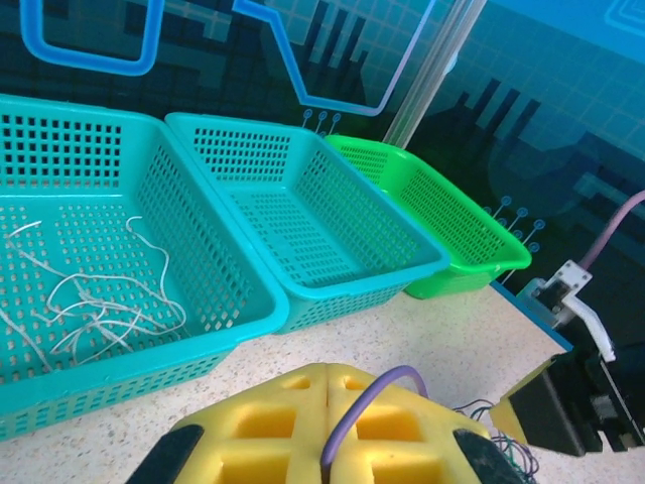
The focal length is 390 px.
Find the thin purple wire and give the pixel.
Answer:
[356,408]

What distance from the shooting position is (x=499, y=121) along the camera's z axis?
28.80 inches

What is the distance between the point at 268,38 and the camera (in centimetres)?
55.2

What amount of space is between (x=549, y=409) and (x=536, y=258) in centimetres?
49.5

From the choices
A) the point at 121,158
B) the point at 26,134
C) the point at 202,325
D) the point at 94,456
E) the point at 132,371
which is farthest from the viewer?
the point at 121,158

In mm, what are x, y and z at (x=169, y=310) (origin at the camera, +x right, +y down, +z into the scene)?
(-154, 69, 394)

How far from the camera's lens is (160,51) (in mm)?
474

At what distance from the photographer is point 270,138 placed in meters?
0.626

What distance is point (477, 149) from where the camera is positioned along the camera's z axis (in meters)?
0.769

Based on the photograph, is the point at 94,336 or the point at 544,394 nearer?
the point at 544,394

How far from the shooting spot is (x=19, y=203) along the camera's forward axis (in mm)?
423

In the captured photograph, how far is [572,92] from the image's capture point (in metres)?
0.644

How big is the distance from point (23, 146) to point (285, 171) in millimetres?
365

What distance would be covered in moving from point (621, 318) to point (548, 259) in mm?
140

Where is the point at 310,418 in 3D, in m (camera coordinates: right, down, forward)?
(-0.002, 0.030, 0.066)

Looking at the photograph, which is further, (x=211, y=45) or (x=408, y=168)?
(x=408, y=168)

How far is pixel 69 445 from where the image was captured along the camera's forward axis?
10.79 inches

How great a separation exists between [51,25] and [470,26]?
681 millimetres
